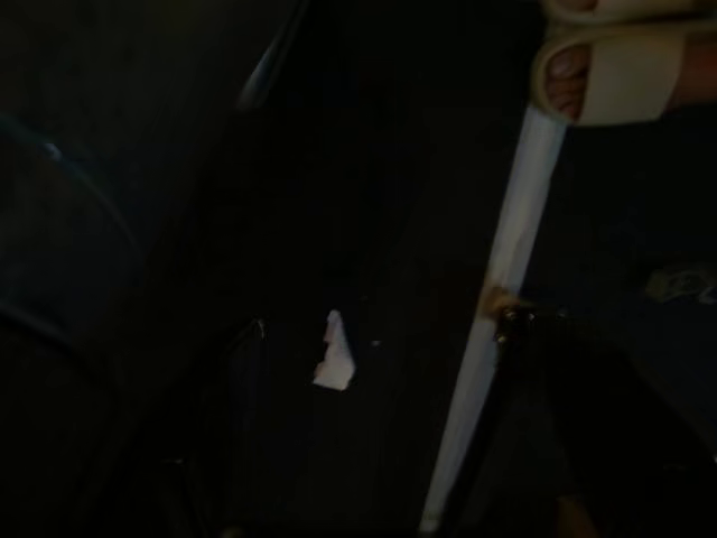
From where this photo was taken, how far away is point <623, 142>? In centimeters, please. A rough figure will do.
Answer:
approximately 51 centimeters
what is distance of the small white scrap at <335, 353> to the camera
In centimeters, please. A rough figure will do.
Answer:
approximately 63 centimeters
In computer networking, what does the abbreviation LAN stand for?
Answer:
Local area network
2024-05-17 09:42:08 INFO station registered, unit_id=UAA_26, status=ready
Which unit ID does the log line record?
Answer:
The log line records the unit ID UAA_26.
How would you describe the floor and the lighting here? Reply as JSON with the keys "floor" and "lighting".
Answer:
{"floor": "dark", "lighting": "very dim"}
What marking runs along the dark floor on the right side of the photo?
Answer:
A long pale stripe
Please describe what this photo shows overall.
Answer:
This is a very dim view looking down at a dark floor, with a torn white scrap lying near the middle and a long pale strip to its right. At the top right, someone's foot is visible in a cream-coloured open-toed slide sandal. Dark gripper parts show near the bottom of the view.
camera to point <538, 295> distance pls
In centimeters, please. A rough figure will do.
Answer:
approximately 57 centimeters
